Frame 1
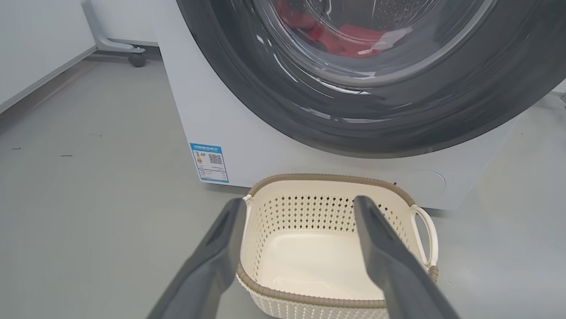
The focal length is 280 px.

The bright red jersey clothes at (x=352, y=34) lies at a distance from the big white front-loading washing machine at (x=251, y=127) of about 22 cm.
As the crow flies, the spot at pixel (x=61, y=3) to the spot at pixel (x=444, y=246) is 127 cm.
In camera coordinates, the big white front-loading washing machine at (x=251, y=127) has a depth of 49 cm.
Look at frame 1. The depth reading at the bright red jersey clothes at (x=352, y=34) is 39 cm.
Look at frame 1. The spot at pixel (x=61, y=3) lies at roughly 89 cm from the camera.
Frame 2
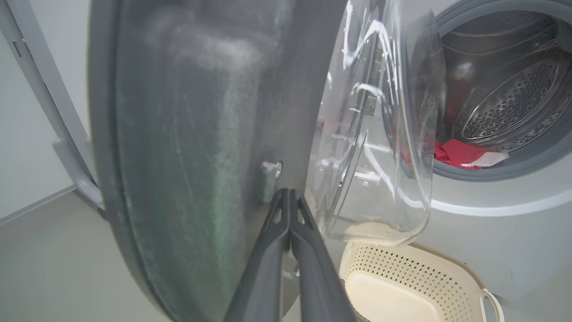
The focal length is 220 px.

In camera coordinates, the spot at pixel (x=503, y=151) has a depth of 39 cm.
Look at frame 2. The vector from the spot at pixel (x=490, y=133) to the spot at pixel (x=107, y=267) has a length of 92 cm.
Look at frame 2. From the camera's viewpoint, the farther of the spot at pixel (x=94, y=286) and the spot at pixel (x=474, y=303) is the spot at pixel (x=94, y=286).
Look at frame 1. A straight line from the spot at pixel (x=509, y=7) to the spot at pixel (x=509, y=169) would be 55 cm long.
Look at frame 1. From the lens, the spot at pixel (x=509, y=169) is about 68 cm away.
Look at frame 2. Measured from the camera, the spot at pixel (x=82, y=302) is 47 cm away.
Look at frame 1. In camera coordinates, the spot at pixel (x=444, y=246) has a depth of 52 cm.
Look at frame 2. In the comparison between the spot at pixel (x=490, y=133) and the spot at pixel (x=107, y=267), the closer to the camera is the spot at pixel (x=490, y=133).
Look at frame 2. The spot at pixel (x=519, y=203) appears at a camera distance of 39 cm.
